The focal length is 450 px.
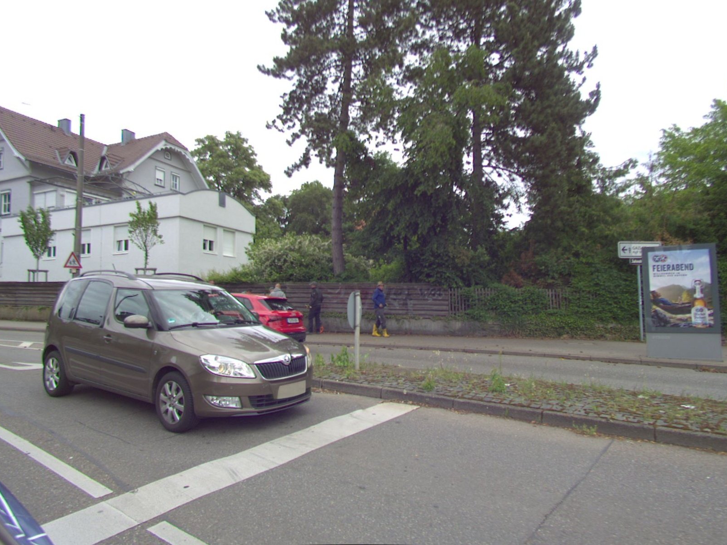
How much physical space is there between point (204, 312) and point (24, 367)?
4.32 metres

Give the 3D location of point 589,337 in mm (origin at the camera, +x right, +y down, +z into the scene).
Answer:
(7383, 2065, 14904)

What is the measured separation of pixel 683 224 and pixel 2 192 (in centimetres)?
4158

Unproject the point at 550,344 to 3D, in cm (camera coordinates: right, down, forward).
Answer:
(547, 204, 1330)

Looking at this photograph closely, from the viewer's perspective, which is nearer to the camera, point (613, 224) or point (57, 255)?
point (613, 224)

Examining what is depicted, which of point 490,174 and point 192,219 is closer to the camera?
point 490,174

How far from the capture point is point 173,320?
4.88 metres

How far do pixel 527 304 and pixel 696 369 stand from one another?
5.83 metres

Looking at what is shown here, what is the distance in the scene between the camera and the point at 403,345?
12756 millimetres

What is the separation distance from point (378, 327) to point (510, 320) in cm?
435

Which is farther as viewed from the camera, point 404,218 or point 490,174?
point 490,174

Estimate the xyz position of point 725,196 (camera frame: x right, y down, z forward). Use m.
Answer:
(11.98, -2.44, 15.09)

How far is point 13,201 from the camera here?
32.4 meters

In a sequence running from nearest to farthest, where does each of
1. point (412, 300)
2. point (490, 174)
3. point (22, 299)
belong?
point (412, 300) → point (490, 174) → point (22, 299)

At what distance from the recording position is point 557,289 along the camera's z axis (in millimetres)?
15179

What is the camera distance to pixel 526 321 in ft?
48.9

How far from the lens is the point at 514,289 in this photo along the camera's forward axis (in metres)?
15.1

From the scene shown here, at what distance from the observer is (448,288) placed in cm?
1533

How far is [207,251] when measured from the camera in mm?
26993

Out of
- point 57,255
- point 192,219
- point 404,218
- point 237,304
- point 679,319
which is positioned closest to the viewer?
point 237,304

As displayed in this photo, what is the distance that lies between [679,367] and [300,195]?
7128 centimetres

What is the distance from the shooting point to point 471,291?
15.2 meters

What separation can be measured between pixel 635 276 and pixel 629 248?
3.55ft
